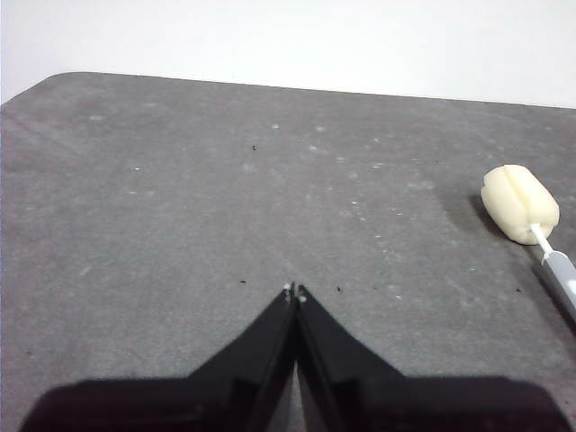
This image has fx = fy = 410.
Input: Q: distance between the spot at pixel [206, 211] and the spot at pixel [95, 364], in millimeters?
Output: 168
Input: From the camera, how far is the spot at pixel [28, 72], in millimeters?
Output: 677
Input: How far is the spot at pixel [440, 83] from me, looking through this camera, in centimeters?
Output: 72.8
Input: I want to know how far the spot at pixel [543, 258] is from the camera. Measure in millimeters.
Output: 335
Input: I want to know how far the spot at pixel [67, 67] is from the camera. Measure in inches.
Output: 26.7
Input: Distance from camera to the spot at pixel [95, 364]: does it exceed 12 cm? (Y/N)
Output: Y
